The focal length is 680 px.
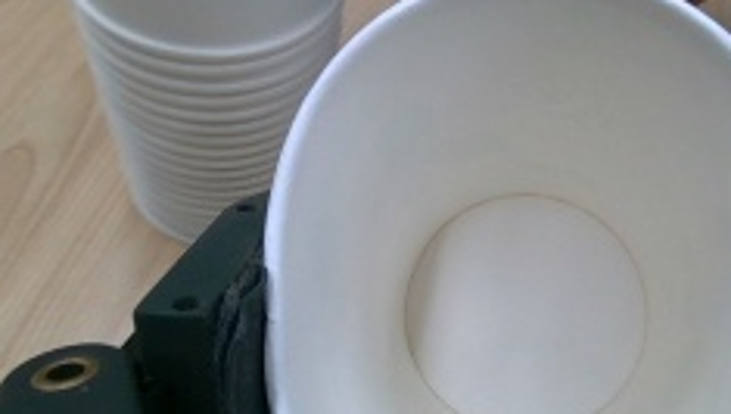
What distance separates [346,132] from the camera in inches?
3.54

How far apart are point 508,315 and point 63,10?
0.263 metres

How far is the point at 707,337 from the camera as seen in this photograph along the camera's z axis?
9.1 cm

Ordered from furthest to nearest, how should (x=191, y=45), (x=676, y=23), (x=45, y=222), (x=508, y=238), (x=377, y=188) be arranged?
(x=45, y=222) > (x=191, y=45) > (x=508, y=238) > (x=377, y=188) > (x=676, y=23)

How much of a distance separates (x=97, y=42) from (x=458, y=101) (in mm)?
122

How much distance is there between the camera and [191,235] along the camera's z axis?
24.6cm

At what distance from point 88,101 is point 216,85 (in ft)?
0.398

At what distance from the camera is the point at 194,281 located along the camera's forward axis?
0.075 metres

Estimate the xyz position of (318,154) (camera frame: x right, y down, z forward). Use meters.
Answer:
(-0.006, -0.007, 0.087)

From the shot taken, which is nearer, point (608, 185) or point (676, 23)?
point (676, 23)

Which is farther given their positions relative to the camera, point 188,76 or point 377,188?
point 188,76

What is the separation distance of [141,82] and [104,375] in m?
0.131

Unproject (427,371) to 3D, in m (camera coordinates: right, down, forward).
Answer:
(0.012, 0.031, 0.124)

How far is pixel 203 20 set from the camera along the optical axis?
0.168 metres

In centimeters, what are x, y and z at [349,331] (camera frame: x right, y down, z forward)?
(-0.2, 1.8, 9.8)

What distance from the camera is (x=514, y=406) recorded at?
0.119 metres

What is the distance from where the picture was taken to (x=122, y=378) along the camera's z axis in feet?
0.222

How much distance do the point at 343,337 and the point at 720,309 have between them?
2.11 inches

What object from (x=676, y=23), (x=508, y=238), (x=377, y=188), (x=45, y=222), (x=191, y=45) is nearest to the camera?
(x=676, y=23)

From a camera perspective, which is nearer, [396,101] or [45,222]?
[396,101]

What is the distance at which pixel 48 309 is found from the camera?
23.3cm

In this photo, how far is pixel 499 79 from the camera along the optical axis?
96mm

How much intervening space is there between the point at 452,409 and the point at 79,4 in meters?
0.135
